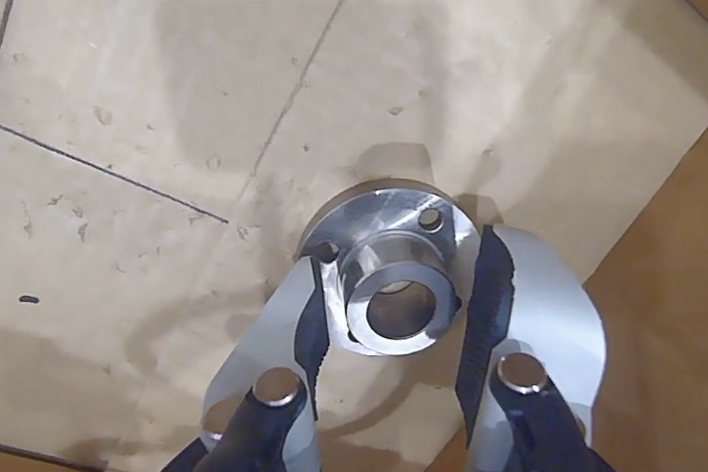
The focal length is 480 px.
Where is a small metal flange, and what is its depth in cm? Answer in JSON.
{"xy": [394, 249], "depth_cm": 12.8}
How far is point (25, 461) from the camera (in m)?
0.155
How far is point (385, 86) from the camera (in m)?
0.123
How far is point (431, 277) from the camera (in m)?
0.127
